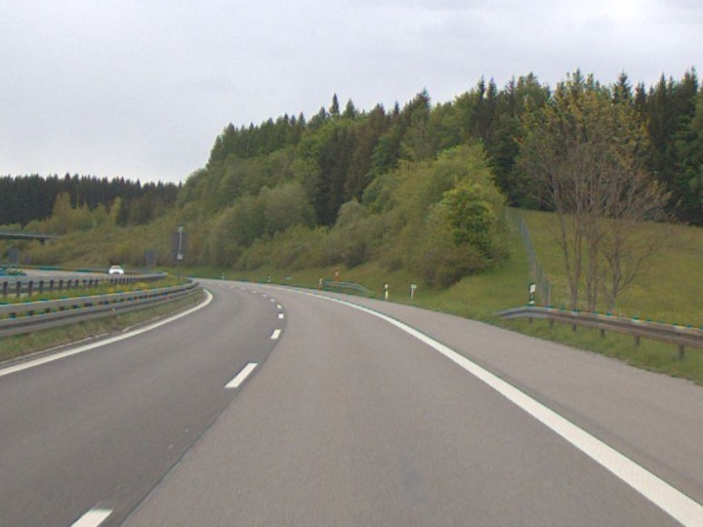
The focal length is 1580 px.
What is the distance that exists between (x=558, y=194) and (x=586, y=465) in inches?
1994

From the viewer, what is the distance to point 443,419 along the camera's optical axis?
17.2 meters

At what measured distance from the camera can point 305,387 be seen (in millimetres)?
22119

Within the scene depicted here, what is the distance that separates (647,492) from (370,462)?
9.12 ft

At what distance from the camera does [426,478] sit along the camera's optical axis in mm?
12073

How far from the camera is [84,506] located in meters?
10.6

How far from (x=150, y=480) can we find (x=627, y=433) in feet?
18.2

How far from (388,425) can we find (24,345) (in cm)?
1474

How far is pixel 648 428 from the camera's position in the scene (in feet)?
53.3

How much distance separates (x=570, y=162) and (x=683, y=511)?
50.3 m

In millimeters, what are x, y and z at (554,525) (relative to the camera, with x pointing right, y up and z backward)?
(1268, -1568, -9833)

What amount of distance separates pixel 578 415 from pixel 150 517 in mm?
8479

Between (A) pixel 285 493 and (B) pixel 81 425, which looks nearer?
(A) pixel 285 493

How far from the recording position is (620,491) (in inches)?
449

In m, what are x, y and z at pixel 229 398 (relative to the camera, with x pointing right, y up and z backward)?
(-1.53, -1.62, -19.94)

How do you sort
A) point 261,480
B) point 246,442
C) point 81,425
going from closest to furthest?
point 261,480 < point 246,442 < point 81,425

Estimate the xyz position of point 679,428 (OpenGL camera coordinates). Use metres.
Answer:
(3.39, -1.64, -16.18)

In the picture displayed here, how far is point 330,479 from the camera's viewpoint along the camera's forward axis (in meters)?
12.1

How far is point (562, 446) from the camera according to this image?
570 inches

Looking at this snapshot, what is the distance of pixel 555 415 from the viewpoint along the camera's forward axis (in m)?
17.8

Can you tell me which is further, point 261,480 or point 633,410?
point 633,410

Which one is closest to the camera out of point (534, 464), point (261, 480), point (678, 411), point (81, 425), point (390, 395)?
point (261, 480)

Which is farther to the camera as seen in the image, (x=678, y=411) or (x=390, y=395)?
(x=390, y=395)
